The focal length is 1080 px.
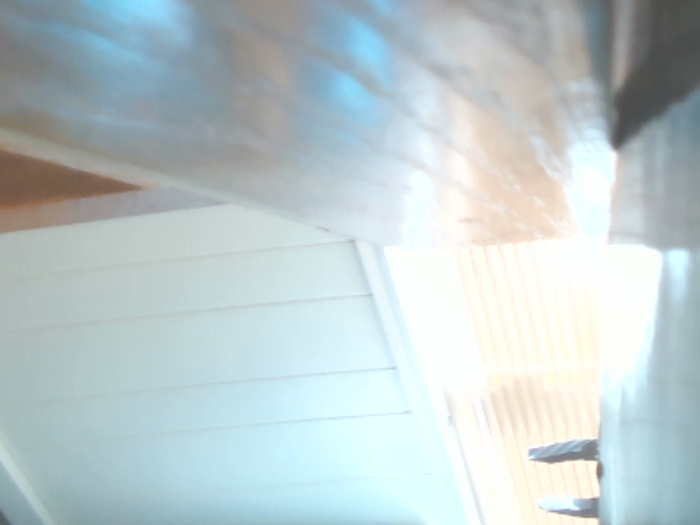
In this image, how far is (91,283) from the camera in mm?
1809

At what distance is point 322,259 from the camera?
169.2 cm

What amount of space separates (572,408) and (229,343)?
1.930ft

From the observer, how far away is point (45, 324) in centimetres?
189.1

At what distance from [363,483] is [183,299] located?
52.1 cm

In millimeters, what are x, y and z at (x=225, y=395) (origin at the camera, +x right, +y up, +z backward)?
(-218, -234, -1941)

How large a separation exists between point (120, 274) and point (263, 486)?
55.2 centimetres

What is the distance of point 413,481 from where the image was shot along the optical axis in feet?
6.609

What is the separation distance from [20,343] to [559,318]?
93.2 centimetres

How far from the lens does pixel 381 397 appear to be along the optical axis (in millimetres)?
1880

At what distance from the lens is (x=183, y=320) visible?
1.834 m

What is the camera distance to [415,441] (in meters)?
1.942

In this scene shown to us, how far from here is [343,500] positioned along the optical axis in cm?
208.7

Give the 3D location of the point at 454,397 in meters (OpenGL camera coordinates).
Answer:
(0.179, -0.232, -1.859)

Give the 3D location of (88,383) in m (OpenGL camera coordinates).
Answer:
(-0.462, -0.213, -1.974)

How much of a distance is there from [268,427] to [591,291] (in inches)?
26.30

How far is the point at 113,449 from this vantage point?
2090mm

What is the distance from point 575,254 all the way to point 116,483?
1057 millimetres
